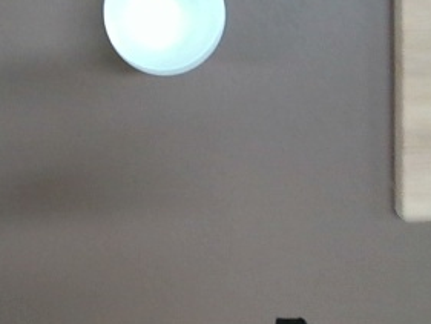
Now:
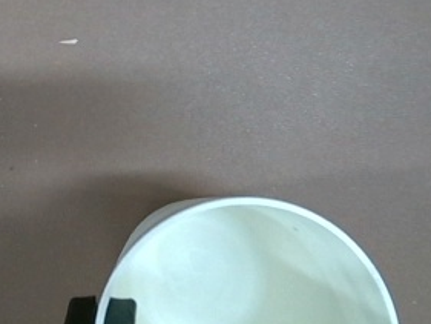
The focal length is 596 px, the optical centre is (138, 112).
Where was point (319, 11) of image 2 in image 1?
out of view
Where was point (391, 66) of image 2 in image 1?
out of view
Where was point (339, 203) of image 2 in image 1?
out of view
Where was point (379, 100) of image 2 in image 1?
out of view
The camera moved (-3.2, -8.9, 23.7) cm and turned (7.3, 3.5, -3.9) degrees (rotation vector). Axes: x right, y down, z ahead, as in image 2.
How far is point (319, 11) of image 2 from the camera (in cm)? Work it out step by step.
Same point in image 1: out of view, so can't triangulate
Estimated depth ≈ 21.9 cm
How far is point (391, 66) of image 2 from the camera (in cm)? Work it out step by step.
Same point in image 1: out of view, so can't triangulate
Estimated depth ≈ 22.1 cm
